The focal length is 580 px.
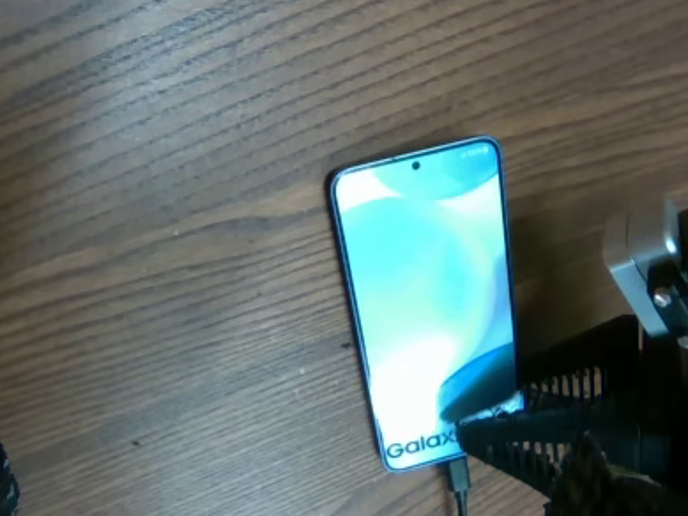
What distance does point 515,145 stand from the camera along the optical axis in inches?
11.17

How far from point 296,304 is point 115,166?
96mm

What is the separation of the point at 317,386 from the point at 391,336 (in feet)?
0.138

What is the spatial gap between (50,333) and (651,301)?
22.5 cm

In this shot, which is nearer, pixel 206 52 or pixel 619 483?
pixel 619 483

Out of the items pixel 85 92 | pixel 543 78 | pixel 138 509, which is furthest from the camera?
pixel 543 78

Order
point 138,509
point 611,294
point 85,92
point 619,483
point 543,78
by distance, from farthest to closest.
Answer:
point 611,294
point 543,78
point 138,509
point 85,92
point 619,483

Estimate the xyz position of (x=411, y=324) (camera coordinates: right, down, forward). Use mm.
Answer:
(30, 31, 271)

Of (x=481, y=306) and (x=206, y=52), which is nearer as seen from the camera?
(x=206, y=52)

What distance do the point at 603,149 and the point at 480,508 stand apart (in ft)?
0.692

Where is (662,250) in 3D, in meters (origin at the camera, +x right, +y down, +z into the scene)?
(0.111, -0.003, 0.211)

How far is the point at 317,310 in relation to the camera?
0.261m

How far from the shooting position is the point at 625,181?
0.319 meters

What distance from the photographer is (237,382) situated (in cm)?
25.3

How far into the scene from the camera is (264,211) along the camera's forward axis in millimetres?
239

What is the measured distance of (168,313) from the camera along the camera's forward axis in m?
0.232

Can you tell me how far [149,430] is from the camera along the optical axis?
0.241m

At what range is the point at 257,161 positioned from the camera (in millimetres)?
233

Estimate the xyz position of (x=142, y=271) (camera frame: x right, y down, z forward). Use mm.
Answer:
(-81, 5, 223)

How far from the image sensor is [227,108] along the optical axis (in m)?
0.222

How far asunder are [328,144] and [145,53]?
0.263 feet

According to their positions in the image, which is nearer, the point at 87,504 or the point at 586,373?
the point at 87,504

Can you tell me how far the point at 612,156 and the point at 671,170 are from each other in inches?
1.78
